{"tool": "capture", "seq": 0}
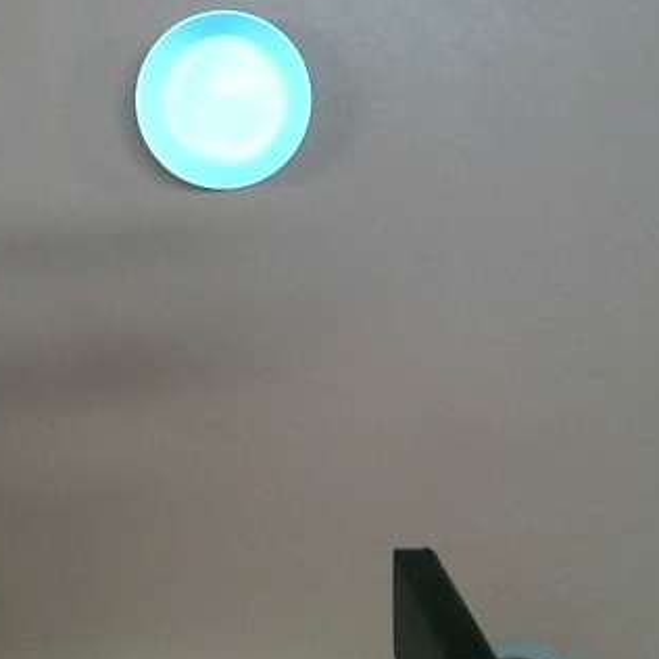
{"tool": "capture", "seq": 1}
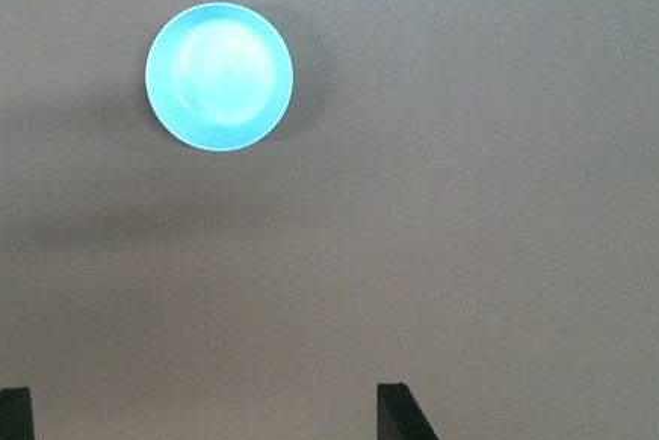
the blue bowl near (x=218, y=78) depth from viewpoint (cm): 51.6
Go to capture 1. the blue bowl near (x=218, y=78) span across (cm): 12.4
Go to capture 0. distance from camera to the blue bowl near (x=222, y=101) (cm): 58.9
